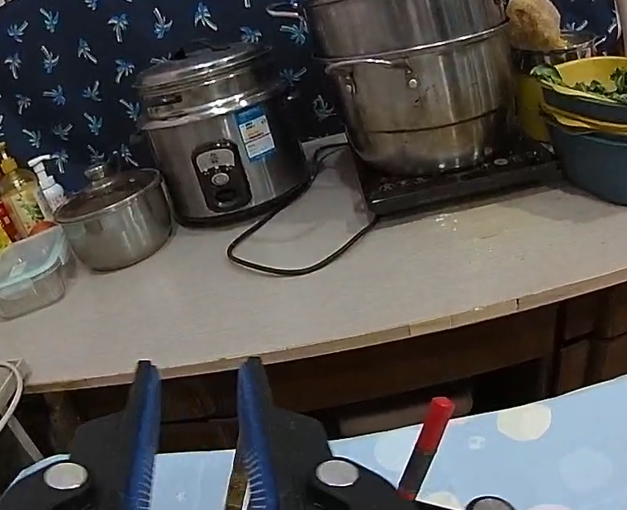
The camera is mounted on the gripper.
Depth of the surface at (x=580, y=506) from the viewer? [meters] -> 0.304 meters
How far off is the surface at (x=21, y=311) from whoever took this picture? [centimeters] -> 68.6 centimeters
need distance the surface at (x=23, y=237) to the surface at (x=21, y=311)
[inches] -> 9.5 inches
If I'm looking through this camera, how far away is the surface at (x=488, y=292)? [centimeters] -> 50.8 centimeters
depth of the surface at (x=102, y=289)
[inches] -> 28.1 inches
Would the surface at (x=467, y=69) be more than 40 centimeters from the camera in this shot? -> yes
